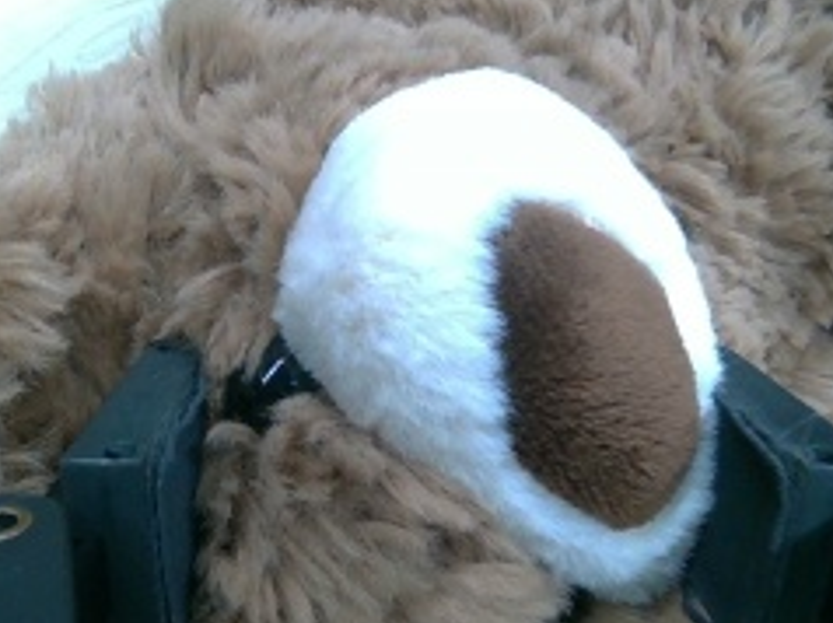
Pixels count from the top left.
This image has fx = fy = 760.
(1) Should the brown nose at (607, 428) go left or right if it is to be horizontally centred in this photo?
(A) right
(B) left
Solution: (B)
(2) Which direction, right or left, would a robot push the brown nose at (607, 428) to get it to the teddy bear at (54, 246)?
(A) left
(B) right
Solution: (A)
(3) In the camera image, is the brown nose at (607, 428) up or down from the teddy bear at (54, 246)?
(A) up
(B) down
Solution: (B)
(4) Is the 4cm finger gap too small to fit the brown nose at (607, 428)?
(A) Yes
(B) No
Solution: (B)
